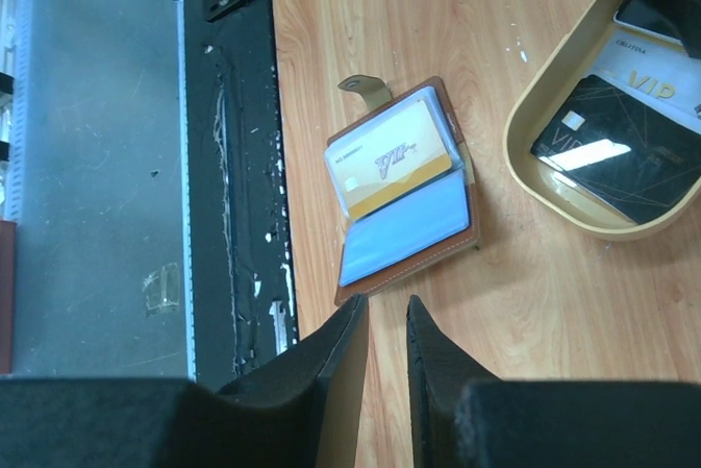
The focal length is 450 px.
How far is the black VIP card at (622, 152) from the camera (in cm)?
24.5
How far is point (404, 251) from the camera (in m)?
0.269
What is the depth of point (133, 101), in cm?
51.1
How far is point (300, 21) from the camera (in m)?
0.405
